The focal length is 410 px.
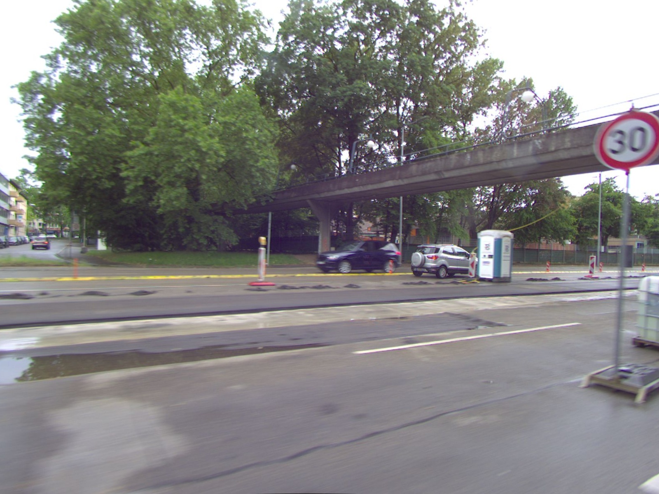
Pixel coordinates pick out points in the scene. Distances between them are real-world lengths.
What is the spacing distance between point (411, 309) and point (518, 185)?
1379 inches

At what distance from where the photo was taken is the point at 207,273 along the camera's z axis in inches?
633

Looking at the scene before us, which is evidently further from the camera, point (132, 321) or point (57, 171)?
point (57, 171)

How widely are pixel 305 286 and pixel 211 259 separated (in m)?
16.8

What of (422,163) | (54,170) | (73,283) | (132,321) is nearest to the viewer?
(132,321)

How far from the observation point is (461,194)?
34217 mm

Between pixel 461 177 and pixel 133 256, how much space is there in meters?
24.3

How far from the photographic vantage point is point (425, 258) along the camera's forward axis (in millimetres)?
19340

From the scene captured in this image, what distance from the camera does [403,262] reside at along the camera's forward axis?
1953cm

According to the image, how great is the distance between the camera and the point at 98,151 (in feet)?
97.6

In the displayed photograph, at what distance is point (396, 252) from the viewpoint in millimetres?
22654

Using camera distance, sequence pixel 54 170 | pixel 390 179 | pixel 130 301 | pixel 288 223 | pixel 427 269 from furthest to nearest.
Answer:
1. pixel 288 223
2. pixel 54 170
3. pixel 390 179
4. pixel 427 269
5. pixel 130 301

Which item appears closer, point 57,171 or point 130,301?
point 130,301

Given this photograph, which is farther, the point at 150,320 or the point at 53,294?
the point at 53,294

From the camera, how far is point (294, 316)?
8427mm

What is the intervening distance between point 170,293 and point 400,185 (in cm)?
1674

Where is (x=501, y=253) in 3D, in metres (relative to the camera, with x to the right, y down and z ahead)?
(7.74, 0.28, 18.79)

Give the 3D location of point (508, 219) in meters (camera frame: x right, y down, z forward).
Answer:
(19.85, -2.96, 46.26)

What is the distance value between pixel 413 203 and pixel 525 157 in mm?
15987

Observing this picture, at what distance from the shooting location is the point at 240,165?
31.9m

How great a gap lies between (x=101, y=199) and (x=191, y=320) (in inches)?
1260

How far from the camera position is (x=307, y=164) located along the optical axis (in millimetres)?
40761

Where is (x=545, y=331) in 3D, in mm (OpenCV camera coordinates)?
(3963, 1504, 7675)
